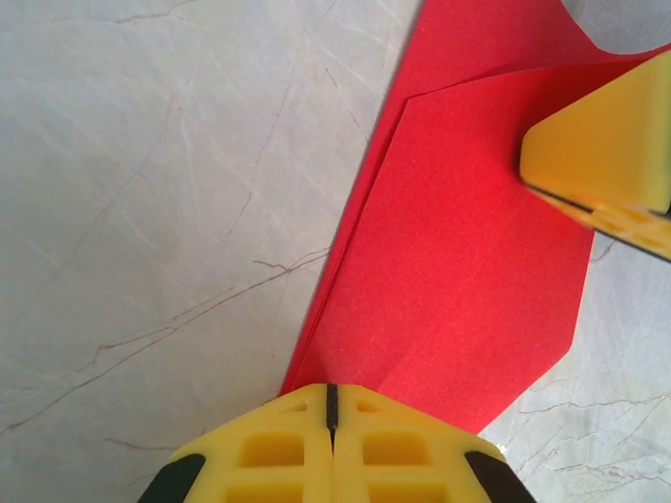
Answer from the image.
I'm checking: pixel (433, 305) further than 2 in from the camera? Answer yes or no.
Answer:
yes
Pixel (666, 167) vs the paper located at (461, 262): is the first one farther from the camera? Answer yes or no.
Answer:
no
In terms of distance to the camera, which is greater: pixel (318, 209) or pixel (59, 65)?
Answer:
pixel (318, 209)
